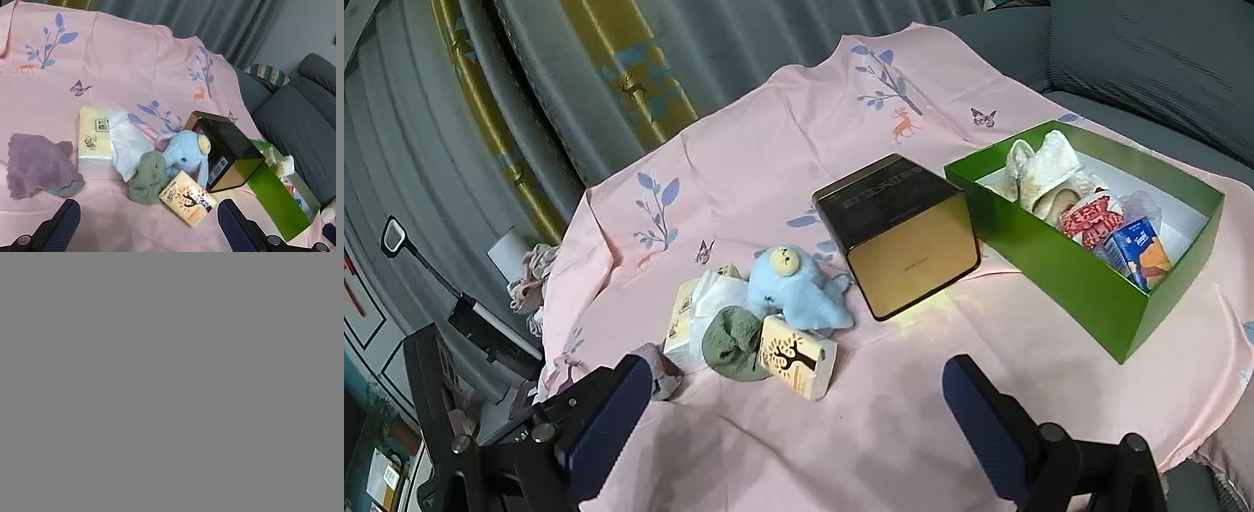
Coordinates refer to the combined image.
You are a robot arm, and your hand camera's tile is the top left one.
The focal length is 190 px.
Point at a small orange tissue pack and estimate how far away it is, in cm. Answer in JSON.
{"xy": [187, 198], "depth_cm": 25.5}
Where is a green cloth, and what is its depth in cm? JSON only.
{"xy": [148, 181], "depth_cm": 23.6}
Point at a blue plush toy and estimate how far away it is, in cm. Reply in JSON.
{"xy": [187, 153], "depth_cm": 27.4}
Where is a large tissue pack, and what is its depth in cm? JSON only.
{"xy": [94, 142], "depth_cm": 25.2}
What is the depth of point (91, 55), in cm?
52.1
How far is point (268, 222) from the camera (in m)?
0.329
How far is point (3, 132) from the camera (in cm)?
24.9
